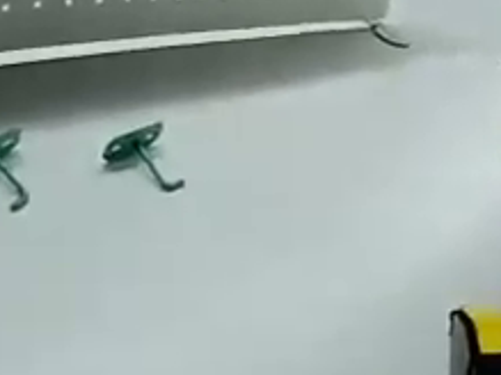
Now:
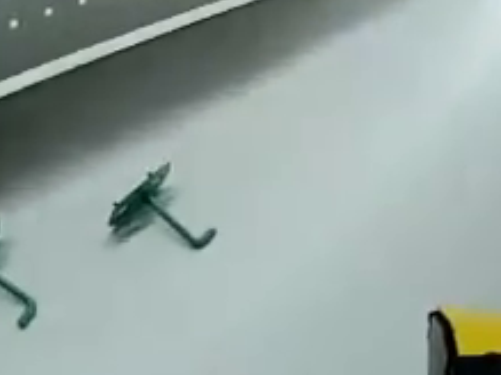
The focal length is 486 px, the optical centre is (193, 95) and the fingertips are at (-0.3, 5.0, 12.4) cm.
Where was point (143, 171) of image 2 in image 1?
[138, 124]
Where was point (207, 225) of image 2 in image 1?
[179, 177]
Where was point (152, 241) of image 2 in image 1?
[133, 178]
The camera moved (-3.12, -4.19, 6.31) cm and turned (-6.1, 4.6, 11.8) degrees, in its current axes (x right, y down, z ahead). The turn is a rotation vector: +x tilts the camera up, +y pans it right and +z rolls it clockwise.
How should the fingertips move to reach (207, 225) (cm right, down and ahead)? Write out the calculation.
Match in image 1: (179, 177)
Lens distortion: small
With the camera's turn undone = (179, 177) rotated by (6.1, -4.6, -11.8) degrees = (152, 130)
Parallax in y = 130 - 225 = -95 px
Pixels from centre = 130 - 95 = 35 px
Depth = (focal length · move down - pixels from centre · move ahead) / parallax = (486 · (-4.19) - 35 · 6.31) / (-95) = (-2036.34 - 220.85) / (-95) = -2257.19 / (-95) = 23.8 cm
Right of the camera = (x - centre x) · depth / focal length = (207 - 193) · 23.8 / 486 = 0.7 cm
Down from the camera = (y - centre y) · depth / focal length = (225 - 95) · 23.8 / 486 = 6.4 cm
From the fingertips = (right, down, depth) - fingertips = (0.7, 6.4, 23.8) - (-0.3, 5.0, 12.4) = (1.0, 1.4, 11.4) cm
Is that point where the fingertips would close? no
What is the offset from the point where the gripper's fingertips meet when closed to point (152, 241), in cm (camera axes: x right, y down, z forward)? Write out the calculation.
Match in image 1: (133, 178)
Lens distortion: small
With the camera's turn undone = (133, 178) rotated by (6.1, -4.6, -11.8) degrees = (107, 141)
Parallax in y = 141 - 241 = -100 px
Pixels from centre = 141 - 95 = 46 px
Depth = (focal length · move down - pixels from centre · move ahead) / parallax = (486 · (-4.19) - 46 · 6.31) / (-100) = (-2036.34 - 290.26) / (-100) = -2326.6 / (-100) = 23.3 cm
Right of the camera ≈ -2.1 cm
Down from the camera ≈ 7.3 cm
From the fingertips = (right, down, depth) - fingertips = (-2.1, 7.3, 23.3) - (-0.3, 5.0, 12.4) = (-1.8, 2.3, 10.9) cm
Is that point where the fingertips would close? no
